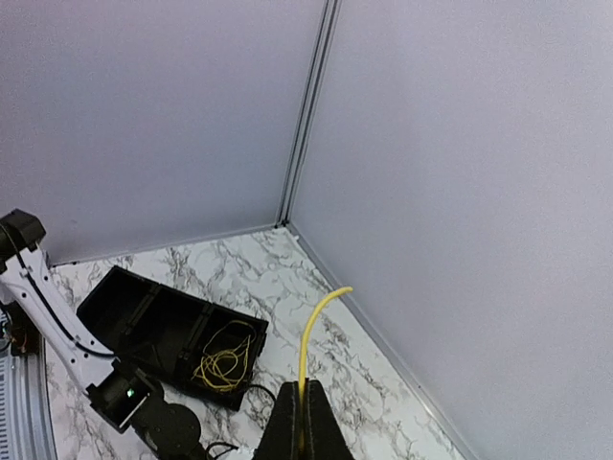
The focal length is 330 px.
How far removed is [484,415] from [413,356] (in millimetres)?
211

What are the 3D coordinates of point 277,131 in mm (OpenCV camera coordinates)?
(-59, -262, 880)

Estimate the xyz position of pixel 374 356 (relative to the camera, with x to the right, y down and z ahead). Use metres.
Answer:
(0.170, 0.292, 0.694)

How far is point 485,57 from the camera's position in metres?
0.430

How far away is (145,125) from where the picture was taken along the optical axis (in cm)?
68.3

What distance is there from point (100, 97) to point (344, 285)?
750mm

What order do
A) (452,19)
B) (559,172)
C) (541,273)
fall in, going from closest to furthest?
(559,172)
(541,273)
(452,19)

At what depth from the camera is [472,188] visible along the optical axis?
50.2cm

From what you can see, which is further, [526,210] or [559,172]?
[526,210]

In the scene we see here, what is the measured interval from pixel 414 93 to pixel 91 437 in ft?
2.843

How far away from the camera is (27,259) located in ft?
0.916

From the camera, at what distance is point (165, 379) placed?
0.520m

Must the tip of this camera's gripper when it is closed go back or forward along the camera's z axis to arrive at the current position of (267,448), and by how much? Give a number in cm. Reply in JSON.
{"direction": "back", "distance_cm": 3.4}

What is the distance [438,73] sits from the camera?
51.7 centimetres

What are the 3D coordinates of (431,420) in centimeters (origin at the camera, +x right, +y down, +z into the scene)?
(28.0, 40.6, 57.7)

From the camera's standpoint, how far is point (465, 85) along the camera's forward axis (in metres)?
0.475

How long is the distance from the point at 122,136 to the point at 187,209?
0.282 m

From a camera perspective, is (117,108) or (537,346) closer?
(537,346)

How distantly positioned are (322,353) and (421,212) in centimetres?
36.2

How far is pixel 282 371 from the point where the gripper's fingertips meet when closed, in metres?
0.583

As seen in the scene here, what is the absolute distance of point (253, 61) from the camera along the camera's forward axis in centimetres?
72.2

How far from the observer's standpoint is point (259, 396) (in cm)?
57.0

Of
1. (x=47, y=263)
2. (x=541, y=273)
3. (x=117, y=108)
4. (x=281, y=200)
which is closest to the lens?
(x=541, y=273)

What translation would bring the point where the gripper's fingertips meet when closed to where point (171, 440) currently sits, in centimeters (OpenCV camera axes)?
(-13.2, 16.8, 18.1)

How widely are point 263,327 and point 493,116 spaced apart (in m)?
0.553

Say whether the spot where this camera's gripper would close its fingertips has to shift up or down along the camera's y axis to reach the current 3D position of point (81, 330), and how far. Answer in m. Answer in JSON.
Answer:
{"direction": "down", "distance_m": 0.067}

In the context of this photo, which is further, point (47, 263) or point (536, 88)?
point (47, 263)
